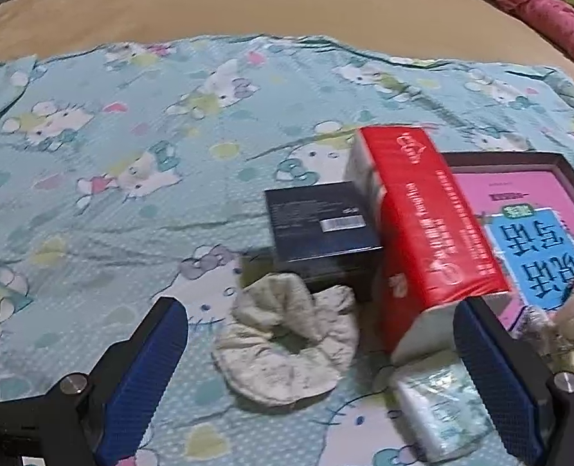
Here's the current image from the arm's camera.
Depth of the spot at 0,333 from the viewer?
10.0 inches
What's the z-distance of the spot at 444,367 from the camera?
10.4 inches
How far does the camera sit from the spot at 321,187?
12.1 inches
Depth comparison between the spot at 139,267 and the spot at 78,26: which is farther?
The spot at 78,26
